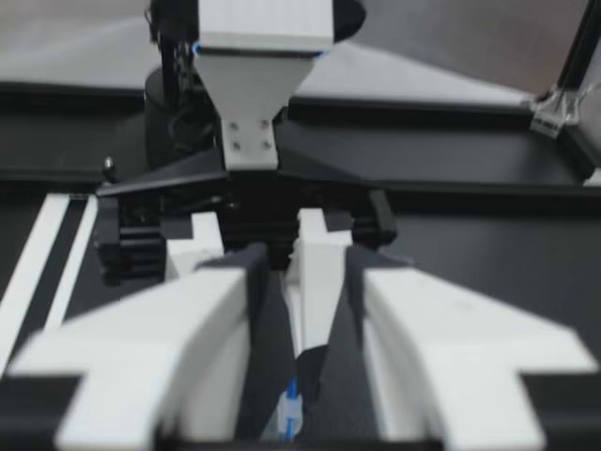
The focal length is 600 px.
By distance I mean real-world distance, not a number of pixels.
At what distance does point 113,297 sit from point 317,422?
18.4cm

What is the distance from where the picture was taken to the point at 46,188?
545 mm

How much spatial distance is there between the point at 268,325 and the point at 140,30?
0.526m

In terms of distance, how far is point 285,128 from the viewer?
0.664 meters

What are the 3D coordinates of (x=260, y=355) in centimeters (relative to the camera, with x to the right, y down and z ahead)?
(-2.7, 8.7, 42.9)

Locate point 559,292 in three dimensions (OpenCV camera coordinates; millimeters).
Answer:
(222, 50, 507)

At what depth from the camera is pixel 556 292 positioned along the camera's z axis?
50.7 cm

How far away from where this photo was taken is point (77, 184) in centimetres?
54.8

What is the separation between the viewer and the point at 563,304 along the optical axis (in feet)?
1.631

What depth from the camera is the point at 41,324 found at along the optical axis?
43.2 cm

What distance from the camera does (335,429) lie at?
0.394m

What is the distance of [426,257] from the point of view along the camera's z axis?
524mm

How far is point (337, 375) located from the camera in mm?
424

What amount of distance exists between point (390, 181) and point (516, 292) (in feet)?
0.534

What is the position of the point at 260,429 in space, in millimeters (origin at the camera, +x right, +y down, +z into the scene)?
(-24, 126, 386)
